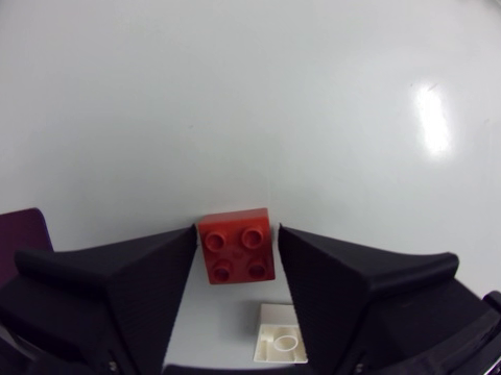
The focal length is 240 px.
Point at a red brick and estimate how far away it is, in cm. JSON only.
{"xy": [238, 250], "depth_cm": 9.8}
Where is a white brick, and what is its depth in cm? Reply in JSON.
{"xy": [280, 333], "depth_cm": 9.9}
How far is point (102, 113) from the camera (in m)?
0.13
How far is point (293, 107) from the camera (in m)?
0.11
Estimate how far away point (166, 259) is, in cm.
7.2
